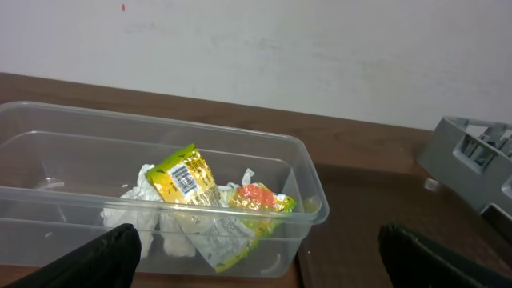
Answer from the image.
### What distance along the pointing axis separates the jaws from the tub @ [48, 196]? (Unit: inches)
2.9 in

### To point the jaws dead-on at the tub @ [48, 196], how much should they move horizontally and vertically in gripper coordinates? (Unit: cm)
left 14.5 cm, then down 3.9 cm

